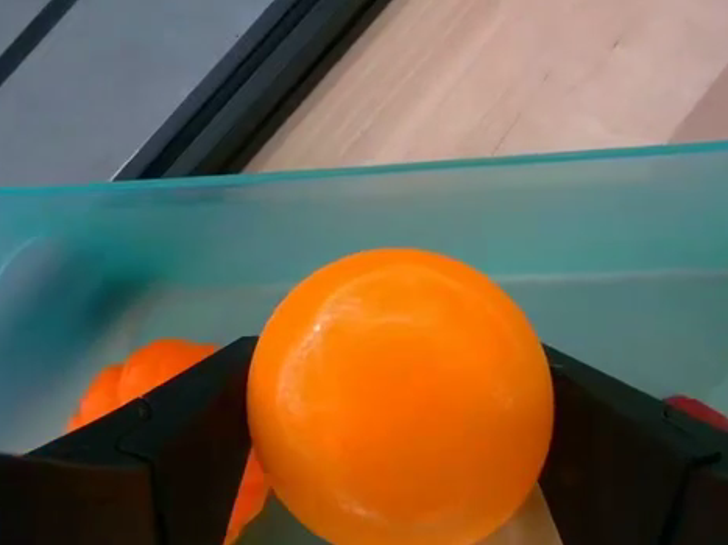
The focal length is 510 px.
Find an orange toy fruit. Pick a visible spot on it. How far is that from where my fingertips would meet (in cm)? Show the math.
Where the fingertips would meet: pixel (390, 360), depth ≈ 11.0 cm
Orange toy fruit: pixel (402, 390), depth ≈ 6.9 cm
Ahead = object depth - fingertip depth = 6.9 - 11.0 = -4.1 cm
Right of the fingertips ≈ -0.2 cm
Down from the fingertips ≈ -0.3 cm
Total distance = √(ahead² + right² + down²) = √((-4.1)² + (-0.2)² + (-0.3)²) = 4.1 cm
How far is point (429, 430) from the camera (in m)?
0.068
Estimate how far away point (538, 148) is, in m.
0.150
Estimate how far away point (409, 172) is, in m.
0.099
